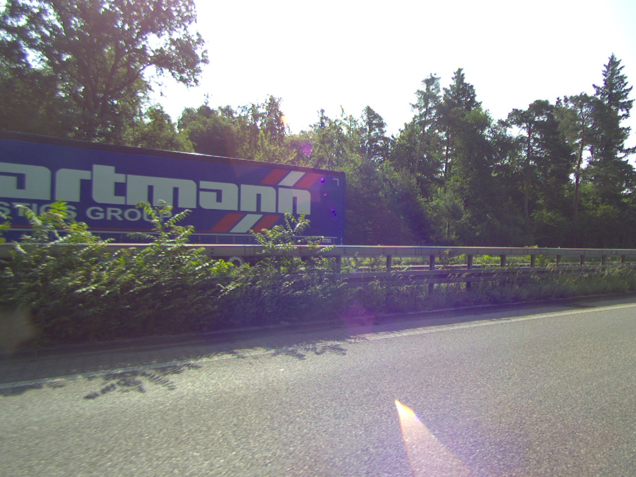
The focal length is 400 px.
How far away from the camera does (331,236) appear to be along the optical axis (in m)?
15.5

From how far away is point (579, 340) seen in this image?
5879 mm

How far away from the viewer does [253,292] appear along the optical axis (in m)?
6.55

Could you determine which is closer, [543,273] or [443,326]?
[443,326]

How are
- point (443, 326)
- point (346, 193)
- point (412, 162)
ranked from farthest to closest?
1. point (412, 162)
2. point (346, 193)
3. point (443, 326)

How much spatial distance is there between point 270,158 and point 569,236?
48259 millimetres

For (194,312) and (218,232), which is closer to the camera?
(194,312)

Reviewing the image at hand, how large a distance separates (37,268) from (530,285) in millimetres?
10094

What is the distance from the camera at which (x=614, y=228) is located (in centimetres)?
5912

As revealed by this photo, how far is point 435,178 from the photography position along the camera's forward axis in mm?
66304

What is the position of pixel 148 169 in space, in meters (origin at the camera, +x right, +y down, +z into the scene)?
(-5.15, -2.01, 12.53)

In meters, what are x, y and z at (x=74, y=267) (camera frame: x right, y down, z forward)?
(-3.43, 0.39, 5.85)

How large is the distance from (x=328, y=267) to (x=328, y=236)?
6.77 metres

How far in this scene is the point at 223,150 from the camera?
5722cm

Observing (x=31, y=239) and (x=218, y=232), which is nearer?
(x=31, y=239)

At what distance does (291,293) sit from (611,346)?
16.3 ft

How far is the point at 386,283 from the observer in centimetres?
805

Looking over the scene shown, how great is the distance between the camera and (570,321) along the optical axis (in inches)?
290

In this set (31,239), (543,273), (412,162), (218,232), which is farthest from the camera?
(412,162)

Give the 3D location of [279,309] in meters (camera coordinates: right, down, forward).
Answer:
(-0.62, 1.13, 6.58)

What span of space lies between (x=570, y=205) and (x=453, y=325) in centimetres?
6341

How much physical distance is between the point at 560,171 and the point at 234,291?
53.6 m

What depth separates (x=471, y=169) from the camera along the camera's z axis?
160 ft
